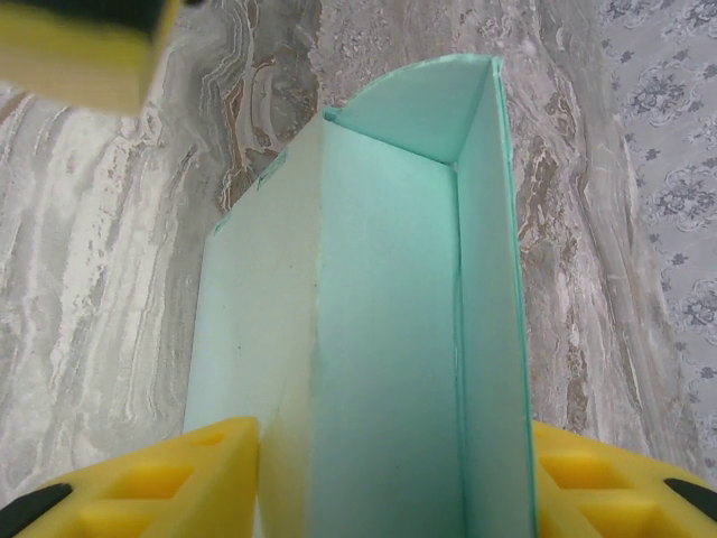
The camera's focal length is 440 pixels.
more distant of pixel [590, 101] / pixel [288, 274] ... pixel [590, 101]
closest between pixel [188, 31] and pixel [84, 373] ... pixel [84, 373]
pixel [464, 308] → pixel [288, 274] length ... 3.7 centimetres
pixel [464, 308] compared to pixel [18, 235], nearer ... pixel [464, 308]
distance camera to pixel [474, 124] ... 8.4 centimetres
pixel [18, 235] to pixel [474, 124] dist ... 14.3 centimetres
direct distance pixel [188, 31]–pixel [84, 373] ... 14.6 centimetres
